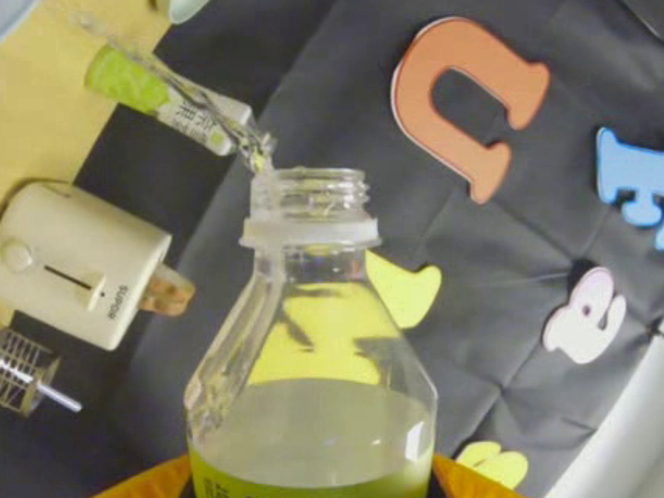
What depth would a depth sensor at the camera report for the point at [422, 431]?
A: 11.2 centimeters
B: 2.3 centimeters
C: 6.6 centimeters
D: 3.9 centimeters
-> A
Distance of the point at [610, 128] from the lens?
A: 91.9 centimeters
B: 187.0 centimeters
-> A
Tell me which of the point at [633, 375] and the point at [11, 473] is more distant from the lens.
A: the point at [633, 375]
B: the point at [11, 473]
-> A
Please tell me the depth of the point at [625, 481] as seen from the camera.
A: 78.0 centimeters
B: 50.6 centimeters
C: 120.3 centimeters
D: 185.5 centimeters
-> C
